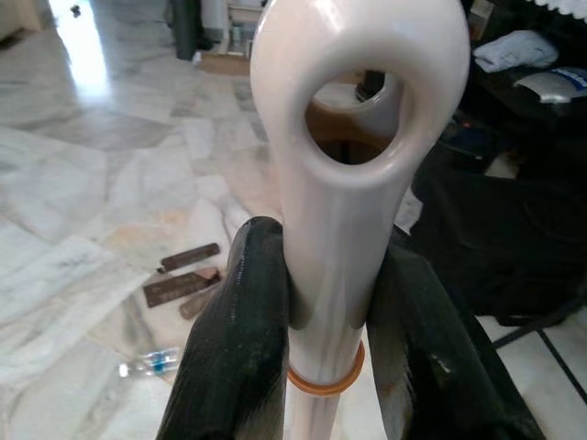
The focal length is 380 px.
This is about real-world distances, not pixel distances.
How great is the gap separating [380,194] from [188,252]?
1.111m

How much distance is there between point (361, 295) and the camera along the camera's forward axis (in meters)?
0.081

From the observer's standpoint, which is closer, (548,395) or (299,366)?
(299,366)

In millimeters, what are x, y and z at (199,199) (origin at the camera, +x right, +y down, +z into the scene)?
(-343, -71, 1319)

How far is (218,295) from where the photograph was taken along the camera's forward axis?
0.072 m

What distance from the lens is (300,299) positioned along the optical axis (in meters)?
0.082

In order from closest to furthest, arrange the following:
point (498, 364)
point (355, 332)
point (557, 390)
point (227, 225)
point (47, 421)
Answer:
point (498, 364) < point (355, 332) < point (47, 421) < point (557, 390) < point (227, 225)

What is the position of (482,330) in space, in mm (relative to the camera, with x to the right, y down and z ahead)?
(33, 20, 66)

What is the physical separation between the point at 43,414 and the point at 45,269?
40.4 centimetres

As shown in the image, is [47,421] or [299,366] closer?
[299,366]

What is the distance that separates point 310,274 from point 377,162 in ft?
0.086

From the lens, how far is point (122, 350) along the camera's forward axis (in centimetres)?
88.7

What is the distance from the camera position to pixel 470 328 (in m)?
0.065

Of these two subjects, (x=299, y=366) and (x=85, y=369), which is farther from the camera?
(x=85, y=369)

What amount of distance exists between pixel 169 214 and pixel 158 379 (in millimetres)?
559

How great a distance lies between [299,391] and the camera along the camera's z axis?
0.397ft

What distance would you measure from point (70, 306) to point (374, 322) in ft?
3.534

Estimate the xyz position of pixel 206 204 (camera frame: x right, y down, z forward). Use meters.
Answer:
(-0.313, -0.051, 1.302)

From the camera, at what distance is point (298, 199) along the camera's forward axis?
0.211ft

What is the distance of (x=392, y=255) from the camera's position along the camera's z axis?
0.262 feet

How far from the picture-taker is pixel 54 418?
2.540ft

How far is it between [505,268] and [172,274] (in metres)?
0.872

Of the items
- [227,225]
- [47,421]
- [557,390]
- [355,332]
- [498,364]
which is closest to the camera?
[498,364]
